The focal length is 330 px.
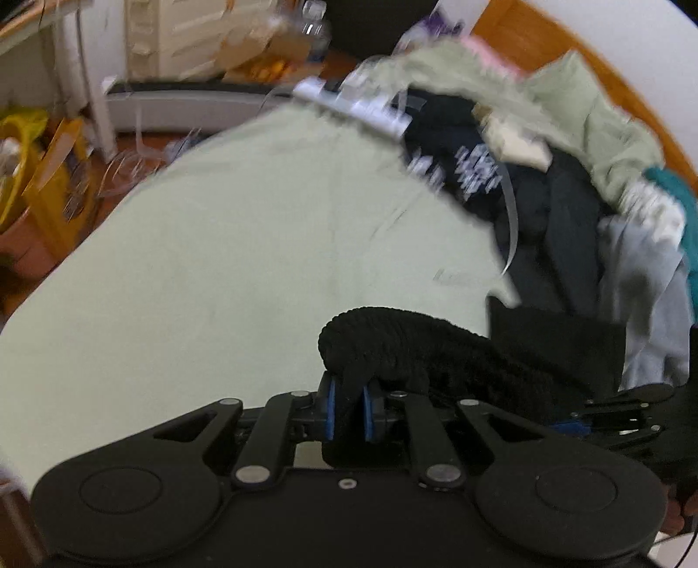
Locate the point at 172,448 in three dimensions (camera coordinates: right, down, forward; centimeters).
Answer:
(-4.1, 3.5, 6.1)

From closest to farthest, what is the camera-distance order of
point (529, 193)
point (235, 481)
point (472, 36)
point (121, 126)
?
1. point (235, 481)
2. point (529, 193)
3. point (121, 126)
4. point (472, 36)

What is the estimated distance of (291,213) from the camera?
41.6 cm

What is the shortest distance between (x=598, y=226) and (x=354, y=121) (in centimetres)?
58.1

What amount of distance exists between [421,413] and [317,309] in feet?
0.95

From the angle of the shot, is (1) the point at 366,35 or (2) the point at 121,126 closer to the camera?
(2) the point at 121,126

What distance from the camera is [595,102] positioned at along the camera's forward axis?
90.8 cm

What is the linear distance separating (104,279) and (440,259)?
0.45 m

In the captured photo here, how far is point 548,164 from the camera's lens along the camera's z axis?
1.806 ft

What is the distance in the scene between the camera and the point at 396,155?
540 millimetres

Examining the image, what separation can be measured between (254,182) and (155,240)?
158 millimetres

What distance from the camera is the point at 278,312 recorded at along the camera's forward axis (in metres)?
0.36

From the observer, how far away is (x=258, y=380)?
1.043ft

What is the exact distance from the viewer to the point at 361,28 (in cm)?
140.0

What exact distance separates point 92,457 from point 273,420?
0.162ft

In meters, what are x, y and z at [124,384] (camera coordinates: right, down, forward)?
(-0.232, 0.089, 0.270)

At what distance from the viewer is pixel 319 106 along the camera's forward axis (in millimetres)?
527

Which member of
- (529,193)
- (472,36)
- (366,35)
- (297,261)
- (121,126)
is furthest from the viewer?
(366,35)

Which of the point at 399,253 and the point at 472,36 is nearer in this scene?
the point at 399,253

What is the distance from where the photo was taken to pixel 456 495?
0.05 meters

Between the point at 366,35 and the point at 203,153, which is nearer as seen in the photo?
the point at 203,153

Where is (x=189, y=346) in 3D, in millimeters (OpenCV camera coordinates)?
(-167, 51, 310)

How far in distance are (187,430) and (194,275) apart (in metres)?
0.30
